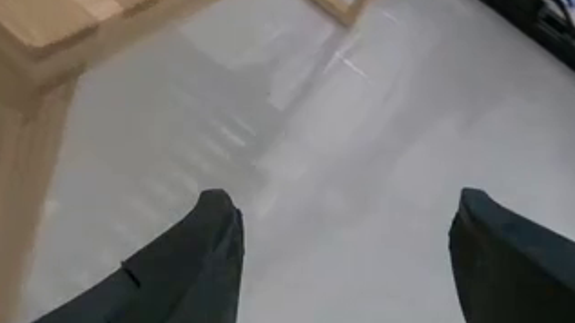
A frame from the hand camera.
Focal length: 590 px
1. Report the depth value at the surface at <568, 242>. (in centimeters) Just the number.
8
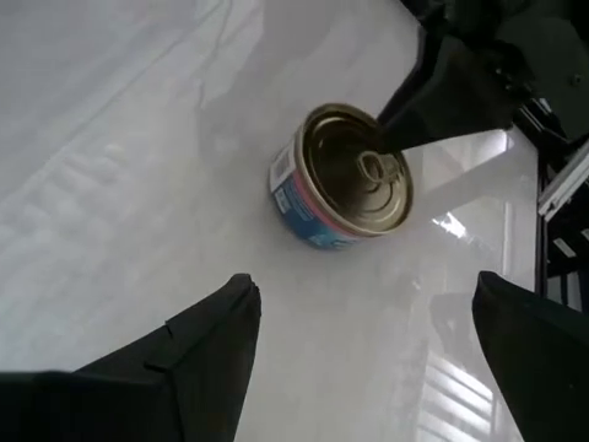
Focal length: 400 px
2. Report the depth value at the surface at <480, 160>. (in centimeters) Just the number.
40
